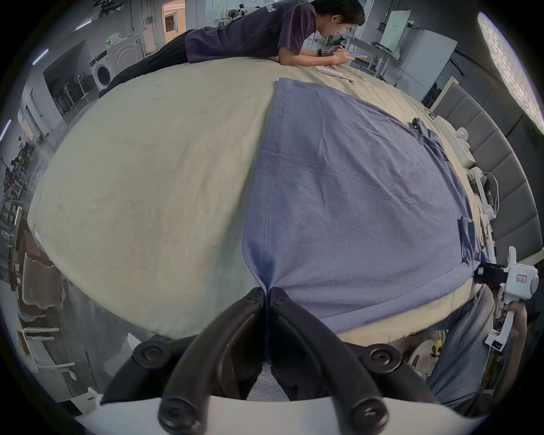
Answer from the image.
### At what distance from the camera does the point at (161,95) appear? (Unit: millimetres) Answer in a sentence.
Seen from the camera, the point at (161,95) lies at a depth of 265 mm.

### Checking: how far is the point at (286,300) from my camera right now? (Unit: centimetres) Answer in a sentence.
The depth of the point at (286,300) is 8.4 cm.

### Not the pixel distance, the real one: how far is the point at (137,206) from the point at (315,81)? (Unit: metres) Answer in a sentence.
From the point at (137,206) to the point at (315,81) it is 0.506 m.

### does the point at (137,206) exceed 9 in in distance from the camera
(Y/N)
N.

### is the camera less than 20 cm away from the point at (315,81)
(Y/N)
N.

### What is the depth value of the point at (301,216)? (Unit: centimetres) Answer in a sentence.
From the viewpoint of this photo, the point at (301,216) is 17.0 cm away.

